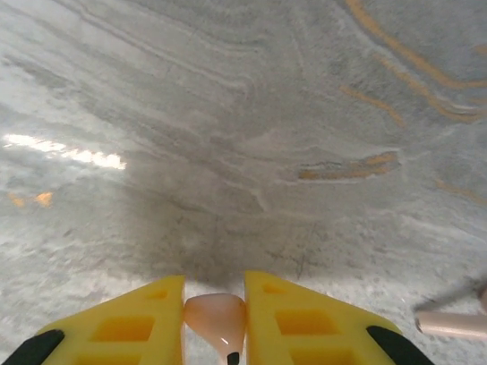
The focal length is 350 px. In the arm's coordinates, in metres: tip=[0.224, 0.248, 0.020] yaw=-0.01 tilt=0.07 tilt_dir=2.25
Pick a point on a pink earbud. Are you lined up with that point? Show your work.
Pink earbud: pixel (216, 315)
Spot straight below the gripper: (214, 290)
Offset right in the picture ~ 0.000 m
Offset up in the picture ~ -0.002 m
Picture right, in the arm's axes = (cos(yaw), sin(yaw)) = (cos(-0.01), sin(-0.01)) = (1.000, -0.010)
Picture up, in the arm's axes = (-sin(yaw), cos(yaw)) = (0.010, 1.000)
Move = offset right * picture right + offset up * picture up = 0.000 * (1.000, -0.010) + (-0.002) * (0.010, 1.000) = (0.000, -0.002) m
New position = tip + move = (0.224, 0.248) + (0.000, -0.002) = (0.224, 0.246) m
Length of the move = sqrt(0.000**2 + (-0.002)**2) = 0.002 m
Lined up (within 0.02 m)? 0.002 < 0.02, so yes
